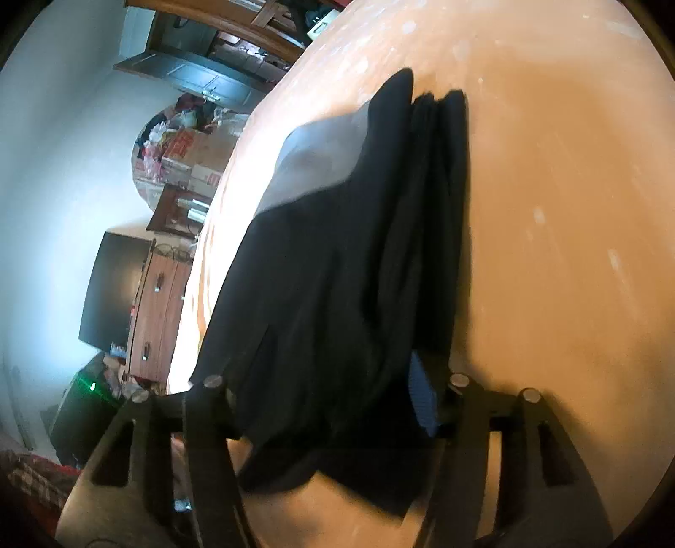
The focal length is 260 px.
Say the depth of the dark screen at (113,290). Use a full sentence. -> From the viewpoint of this photo, the dark screen at (113,290) is 130.3 cm away.
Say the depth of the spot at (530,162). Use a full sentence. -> From the viewpoint of this photo, the spot at (530,162) is 9.4 cm away.
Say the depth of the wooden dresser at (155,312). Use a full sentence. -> From the viewpoint of this photo, the wooden dresser at (155,312) is 129.8 cm away.
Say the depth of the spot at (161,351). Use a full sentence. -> From the viewpoint of this photo, the spot at (161,351) is 127.3 cm away.
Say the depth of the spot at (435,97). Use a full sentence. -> From the viewpoint of this photo, the spot at (435,97) is 15.9 cm away.
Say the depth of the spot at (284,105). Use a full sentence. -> From the viewpoint of this photo, the spot at (284,105) is 57.5 cm away.
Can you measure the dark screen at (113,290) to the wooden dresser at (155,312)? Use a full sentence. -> The distance separating the dark screen at (113,290) and the wooden dresser at (155,312) is roughly 45.0 cm.
